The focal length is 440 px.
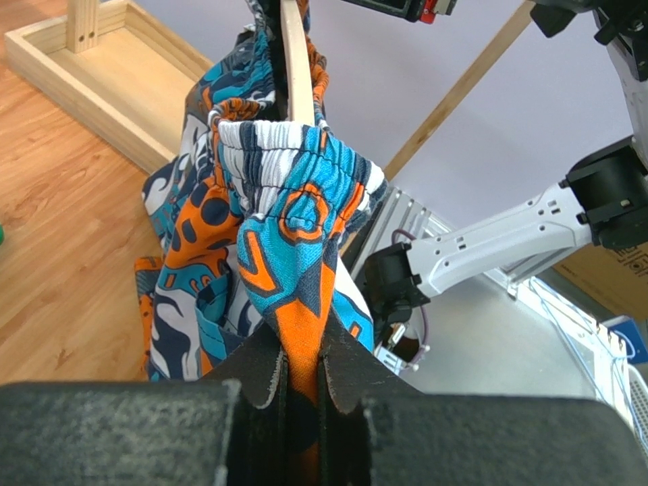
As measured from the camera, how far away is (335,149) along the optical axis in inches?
4.44

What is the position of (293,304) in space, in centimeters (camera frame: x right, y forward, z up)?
(-0.7, 10.1, -1.4)

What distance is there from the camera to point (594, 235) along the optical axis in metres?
0.451

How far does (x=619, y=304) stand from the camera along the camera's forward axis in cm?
240.5

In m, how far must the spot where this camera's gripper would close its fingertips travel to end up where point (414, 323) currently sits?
0.582

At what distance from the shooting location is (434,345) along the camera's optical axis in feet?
2.292

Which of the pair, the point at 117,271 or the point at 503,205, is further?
the point at 503,205

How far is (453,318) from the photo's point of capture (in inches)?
29.53

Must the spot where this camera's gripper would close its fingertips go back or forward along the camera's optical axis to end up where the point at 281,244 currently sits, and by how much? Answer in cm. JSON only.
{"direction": "back", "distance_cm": 4.4}

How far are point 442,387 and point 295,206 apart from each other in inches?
24.60

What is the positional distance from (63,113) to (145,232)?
9.03 inches

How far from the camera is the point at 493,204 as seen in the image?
31.85 inches

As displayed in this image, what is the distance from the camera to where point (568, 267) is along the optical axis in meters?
2.392

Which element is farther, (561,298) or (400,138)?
(561,298)

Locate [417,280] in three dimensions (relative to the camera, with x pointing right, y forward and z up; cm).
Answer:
(11.1, 52.8, -4.5)

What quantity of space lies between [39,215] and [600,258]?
2.488 meters

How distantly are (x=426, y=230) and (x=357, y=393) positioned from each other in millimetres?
797

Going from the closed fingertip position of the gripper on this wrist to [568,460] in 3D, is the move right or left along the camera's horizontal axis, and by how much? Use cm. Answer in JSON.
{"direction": "right", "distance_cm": 2.4}

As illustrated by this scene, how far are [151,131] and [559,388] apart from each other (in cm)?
80.8

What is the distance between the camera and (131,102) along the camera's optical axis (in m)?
0.686

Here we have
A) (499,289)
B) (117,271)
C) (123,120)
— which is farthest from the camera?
(499,289)

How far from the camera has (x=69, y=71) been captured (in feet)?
2.177

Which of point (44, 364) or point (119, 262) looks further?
point (119, 262)

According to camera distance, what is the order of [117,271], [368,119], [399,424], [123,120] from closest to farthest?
[399,424] → [117,271] → [123,120] → [368,119]

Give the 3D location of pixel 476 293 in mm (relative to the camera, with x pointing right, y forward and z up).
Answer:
(277, 810, -92)

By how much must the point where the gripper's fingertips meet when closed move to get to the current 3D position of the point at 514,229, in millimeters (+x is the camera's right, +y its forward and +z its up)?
(210, 329, 34)

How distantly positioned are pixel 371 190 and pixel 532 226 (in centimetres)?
40.2
